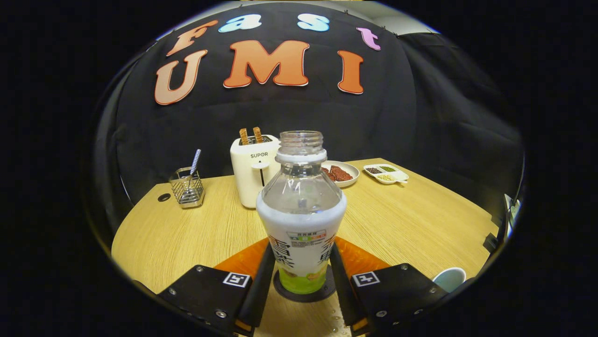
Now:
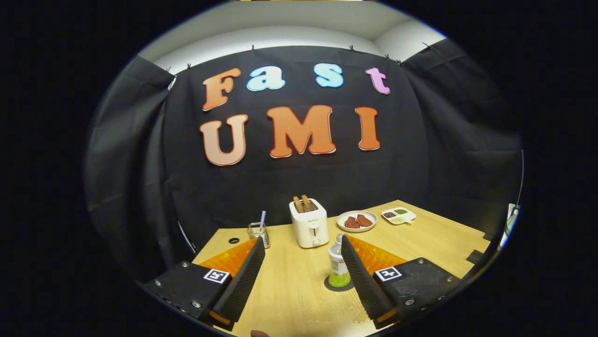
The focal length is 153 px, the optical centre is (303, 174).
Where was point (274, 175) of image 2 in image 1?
[224, 111]
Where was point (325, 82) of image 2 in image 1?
[308, 26]
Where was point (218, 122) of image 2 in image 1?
[176, 62]
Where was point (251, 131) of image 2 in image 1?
[207, 65]
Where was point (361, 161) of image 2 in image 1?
[339, 102]
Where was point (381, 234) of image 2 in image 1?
[367, 193]
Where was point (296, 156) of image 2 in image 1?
[255, 86]
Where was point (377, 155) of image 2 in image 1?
[359, 101]
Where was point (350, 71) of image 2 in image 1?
[339, 24]
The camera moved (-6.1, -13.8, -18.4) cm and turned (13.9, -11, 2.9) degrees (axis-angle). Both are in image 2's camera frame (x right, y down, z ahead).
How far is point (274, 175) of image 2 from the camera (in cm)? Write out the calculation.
Same point in image 1: (224, 111)
Lens distortion: too large to triangulate
Depth ≈ 75.9 cm
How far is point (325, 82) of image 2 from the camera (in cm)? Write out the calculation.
Same point in image 1: (308, 26)
Lens distortion: too large to triangulate
Depth ≈ 76.1 cm
